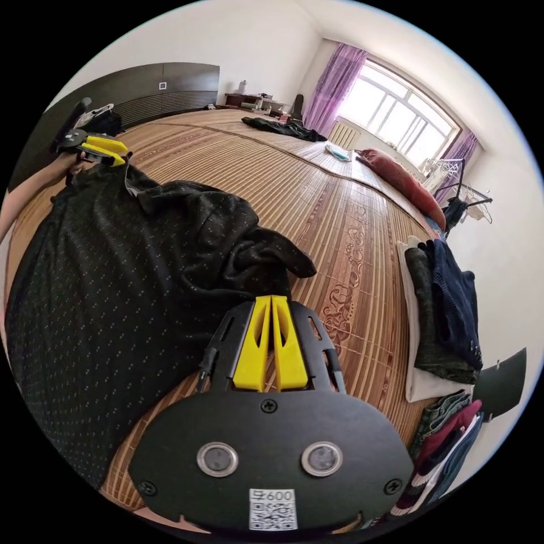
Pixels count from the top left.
<question>In terms of depth, which comes first from the camera: point x=343, y=361 or point x=396, y=202?</question>
<answer>point x=343, y=361</answer>
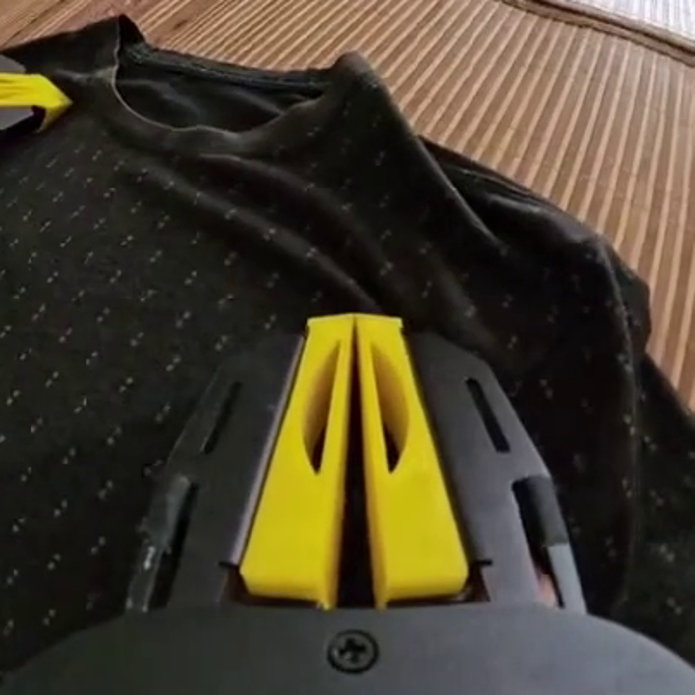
<question>In terms of depth, which comes first from the camera: point x=262, y=573 or point x=513, y=9?</question>
<answer>point x=262, y=573</answer>
